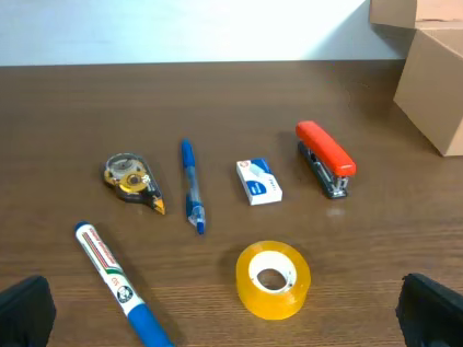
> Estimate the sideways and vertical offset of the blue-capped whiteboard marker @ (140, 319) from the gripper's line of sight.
left 6.0 cm, down 12.3 cm
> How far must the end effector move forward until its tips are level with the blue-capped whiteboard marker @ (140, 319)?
9.7 cm
